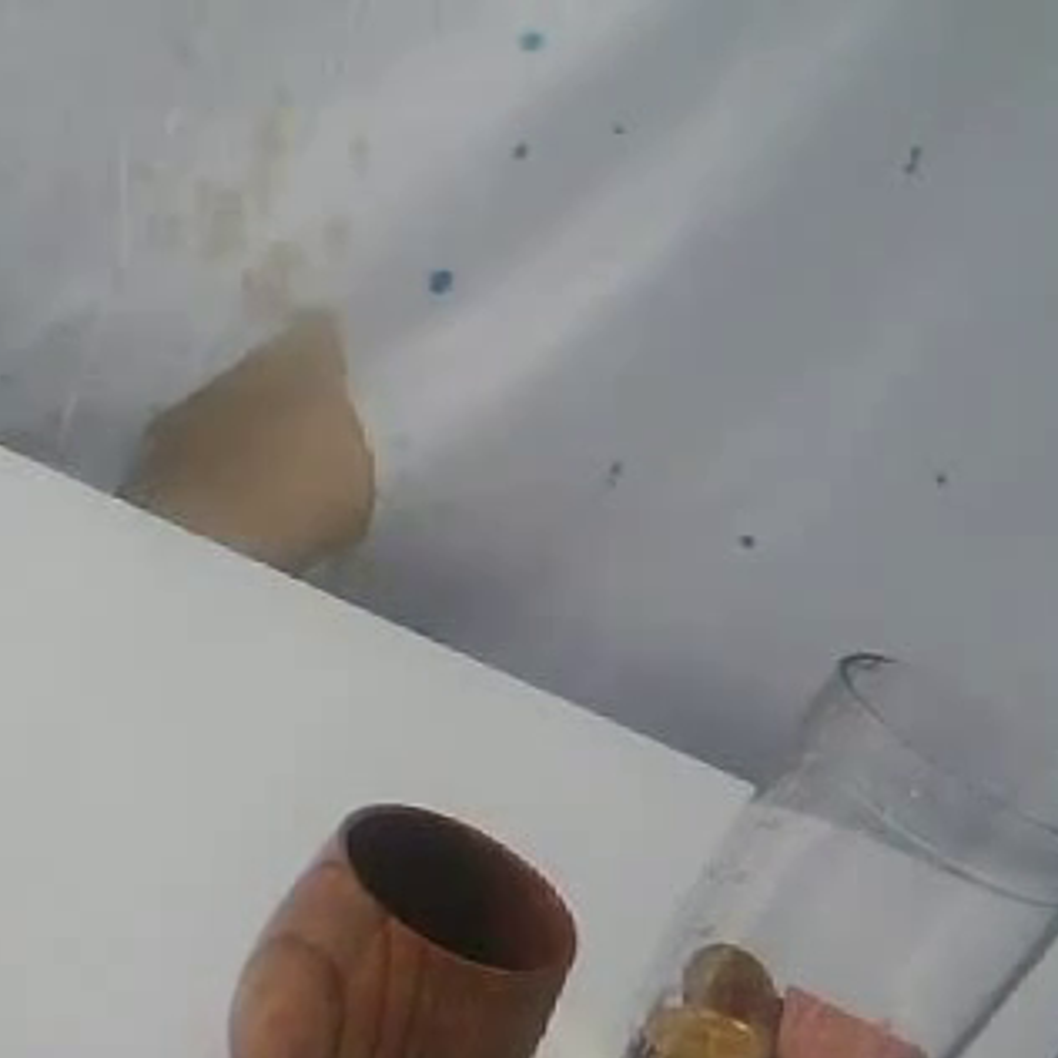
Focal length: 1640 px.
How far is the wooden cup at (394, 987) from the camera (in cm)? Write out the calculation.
True size ≈ 6.9 cm
Endpoints: (267, 928), (531, 1050)
Size in the image = √((531 - 267)² + (1050 - 928)²) = 291 px
Depth = focal length · true size / size in the image = 1640 · 6.9 / 291 = 38.9 cm
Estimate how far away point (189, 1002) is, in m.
0.443
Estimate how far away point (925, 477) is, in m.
0.748
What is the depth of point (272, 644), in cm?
67.5
